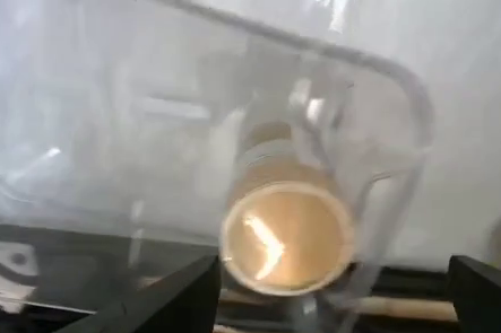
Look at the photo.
<question>find the forward offset of the tan-lidded spice jar at [285, 230] from the fingertips along the gripper's axis
Answer in m. No need to be exact. Format: JSON</question>
<answer>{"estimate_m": 0.05}</answer>
<question>Which way is the tan-lidded spice jar at [285, 230] from the gripper, left or right? Format: JSON</question>
<answer>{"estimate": "left"}</answer>
